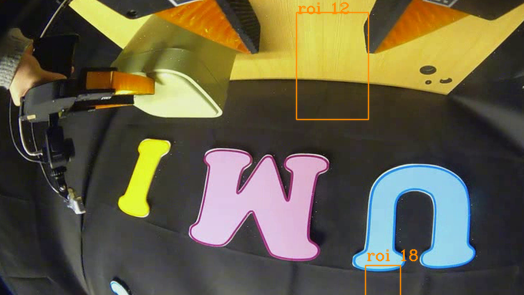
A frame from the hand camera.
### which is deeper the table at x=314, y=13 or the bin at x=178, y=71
the table

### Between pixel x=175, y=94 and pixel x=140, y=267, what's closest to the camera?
pixel x=175, y=94

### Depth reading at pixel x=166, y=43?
about 302 mm

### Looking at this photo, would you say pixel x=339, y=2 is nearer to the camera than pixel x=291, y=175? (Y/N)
Y

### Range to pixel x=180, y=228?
about 619 mm

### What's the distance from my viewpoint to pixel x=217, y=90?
about 408 mm

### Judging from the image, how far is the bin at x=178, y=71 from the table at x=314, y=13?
about 338 mm

